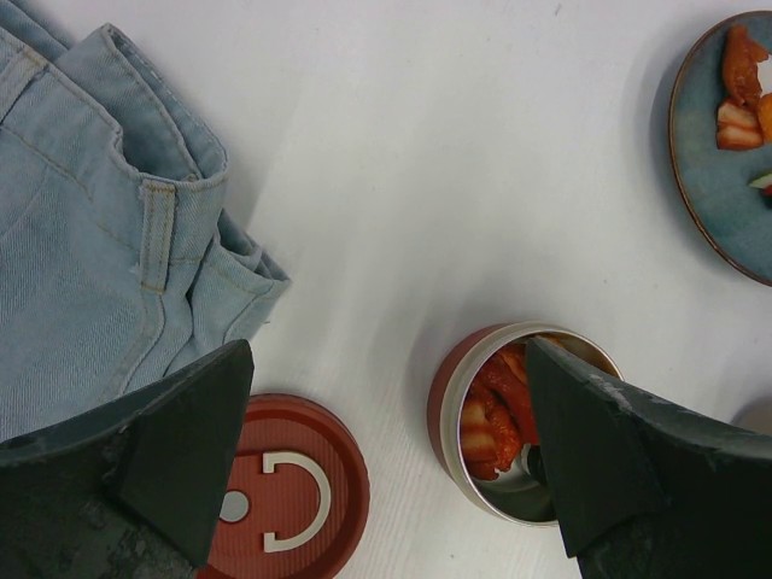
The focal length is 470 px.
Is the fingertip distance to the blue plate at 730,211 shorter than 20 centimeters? no
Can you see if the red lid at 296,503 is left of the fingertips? yes
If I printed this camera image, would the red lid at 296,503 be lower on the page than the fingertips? yes
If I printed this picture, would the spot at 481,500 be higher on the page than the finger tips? no
